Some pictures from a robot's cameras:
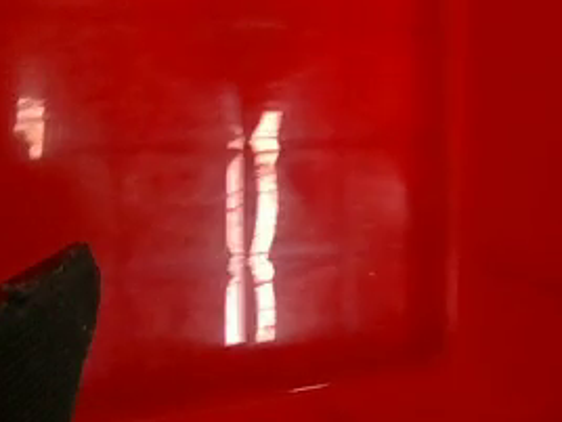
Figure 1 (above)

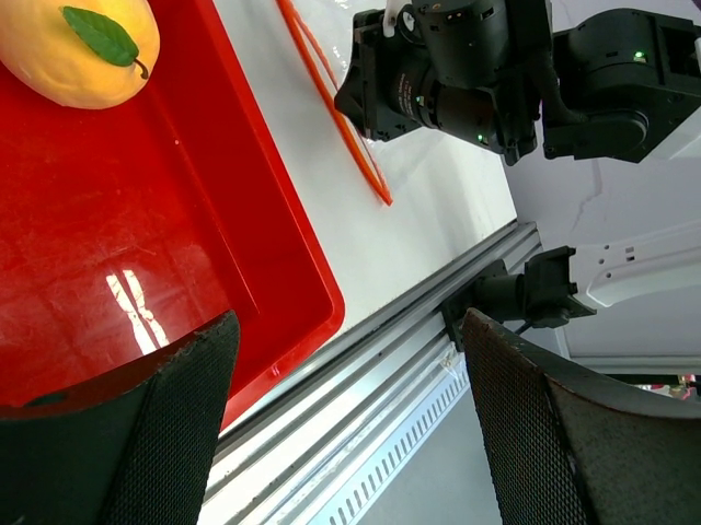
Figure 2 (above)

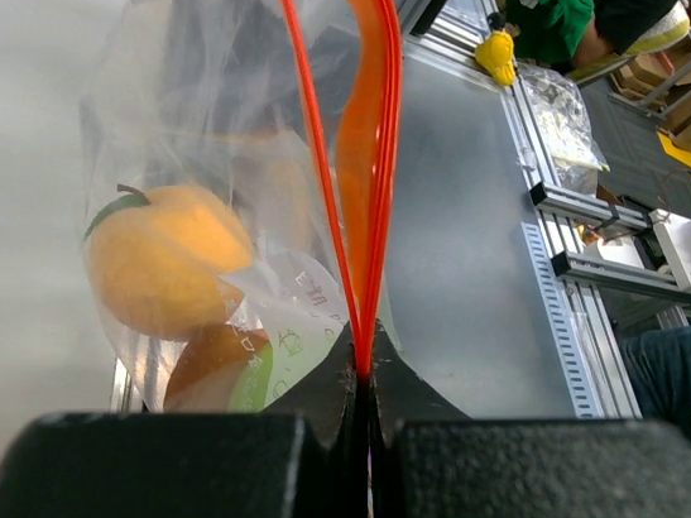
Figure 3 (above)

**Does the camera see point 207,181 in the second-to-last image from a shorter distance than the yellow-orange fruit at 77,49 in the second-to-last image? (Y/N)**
N

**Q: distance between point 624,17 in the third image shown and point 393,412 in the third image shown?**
It's about 65.5 in.

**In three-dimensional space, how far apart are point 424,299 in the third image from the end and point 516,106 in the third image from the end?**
My estimate is 3.1 in.

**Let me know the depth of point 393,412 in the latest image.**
Maybe 3.1 in.

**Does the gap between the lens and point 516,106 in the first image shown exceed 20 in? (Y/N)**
N

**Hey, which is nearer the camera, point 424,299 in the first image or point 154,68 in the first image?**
Point 154,68 in the first image, I think.

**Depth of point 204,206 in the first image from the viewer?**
It's about 10.4 in away.

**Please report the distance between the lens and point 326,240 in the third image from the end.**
It's 11.1 in away.

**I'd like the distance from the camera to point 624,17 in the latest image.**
It's roughly 53.7 in from the lens.

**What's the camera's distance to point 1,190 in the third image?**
I'd say 16.1 in.

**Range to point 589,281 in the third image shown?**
The camera is 27.4 in from point 589,281 in the third image shown.

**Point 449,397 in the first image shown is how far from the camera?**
The camera is 11.2 in from point 449,397 in the first image shown.

